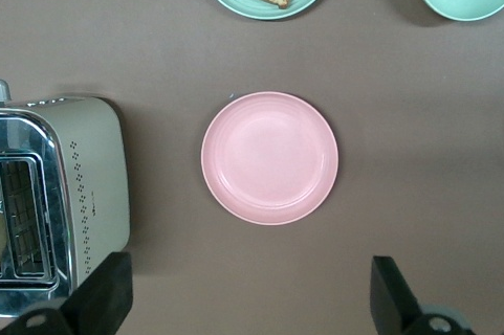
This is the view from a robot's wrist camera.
[request] Is the toaster located at (34, 194) less than 23 centimetres away from the gripper tips or not?
[reply] No
